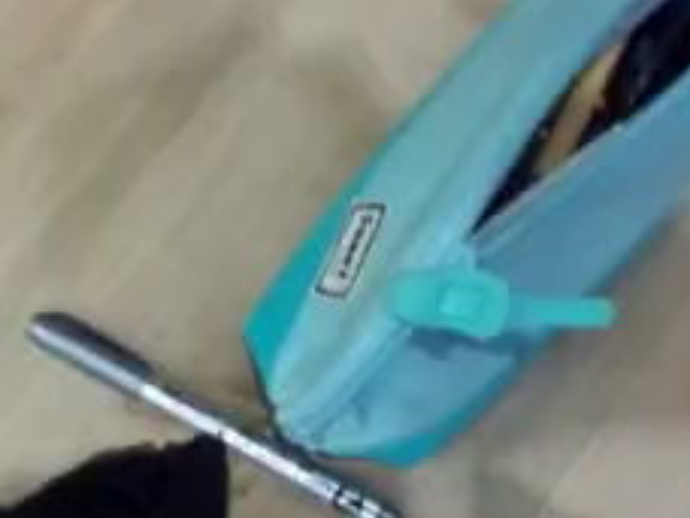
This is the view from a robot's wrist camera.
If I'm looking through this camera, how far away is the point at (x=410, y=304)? Around 11.5 inches.
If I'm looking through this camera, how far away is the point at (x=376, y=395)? Around 12.9 inches.
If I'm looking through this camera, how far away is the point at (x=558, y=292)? Around 13.2 inches.
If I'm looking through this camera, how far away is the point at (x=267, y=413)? Around 14.8 inches.
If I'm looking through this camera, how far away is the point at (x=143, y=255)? Around 15.2 inches.
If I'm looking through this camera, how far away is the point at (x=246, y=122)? Around 15.9 inches.
